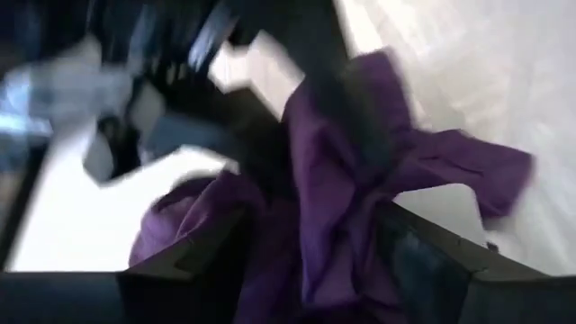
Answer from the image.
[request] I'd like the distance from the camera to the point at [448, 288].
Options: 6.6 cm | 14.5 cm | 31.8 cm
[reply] 6.6 cm
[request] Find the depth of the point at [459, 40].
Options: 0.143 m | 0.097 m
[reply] 0.143 m
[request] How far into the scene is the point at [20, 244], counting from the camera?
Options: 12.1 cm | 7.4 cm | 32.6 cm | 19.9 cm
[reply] 32.6 cm
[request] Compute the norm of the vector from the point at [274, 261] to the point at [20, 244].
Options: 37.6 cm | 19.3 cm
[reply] 37.6 cm
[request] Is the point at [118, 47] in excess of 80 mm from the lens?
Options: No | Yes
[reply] Yes
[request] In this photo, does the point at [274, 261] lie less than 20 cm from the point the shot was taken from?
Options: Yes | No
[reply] Yes
